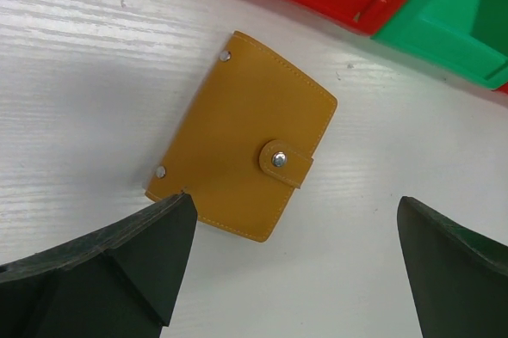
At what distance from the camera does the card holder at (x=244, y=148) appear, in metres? 0.215
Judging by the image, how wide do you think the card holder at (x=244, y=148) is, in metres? 0.080
